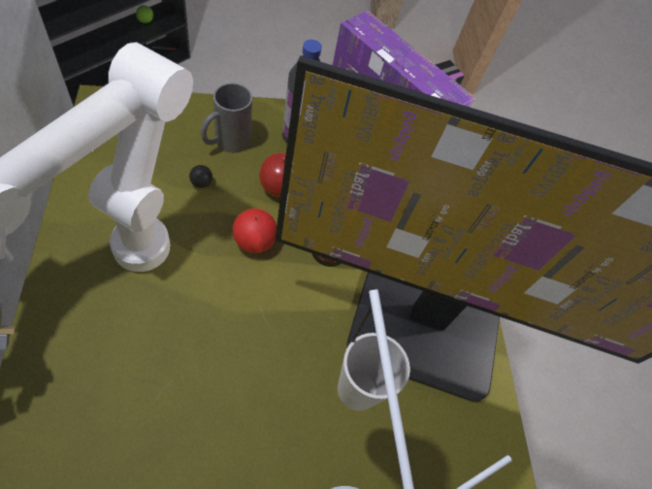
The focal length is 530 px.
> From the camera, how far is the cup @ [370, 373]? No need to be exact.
61 centimeters
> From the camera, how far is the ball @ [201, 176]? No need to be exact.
88 centimeters
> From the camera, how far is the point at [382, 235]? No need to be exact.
65 centimeters
